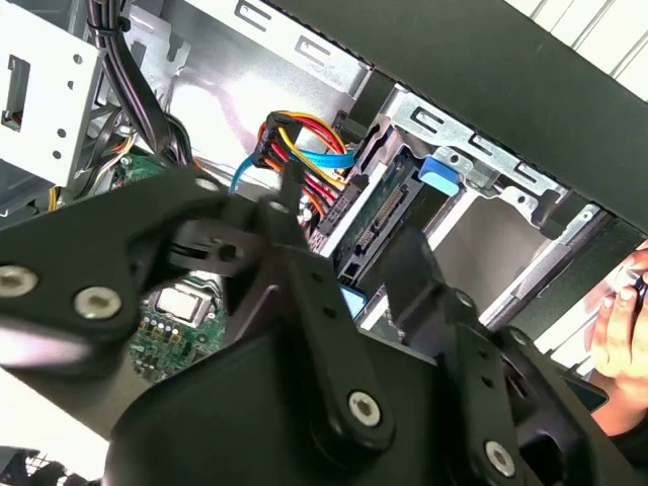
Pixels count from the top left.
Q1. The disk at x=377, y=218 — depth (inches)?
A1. 7.3

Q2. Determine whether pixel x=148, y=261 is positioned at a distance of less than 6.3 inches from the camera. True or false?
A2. True

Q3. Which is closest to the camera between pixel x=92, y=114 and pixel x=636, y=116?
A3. pixel x=636, y=116

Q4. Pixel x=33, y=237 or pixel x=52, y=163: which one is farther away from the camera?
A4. pixel x=52, y=163

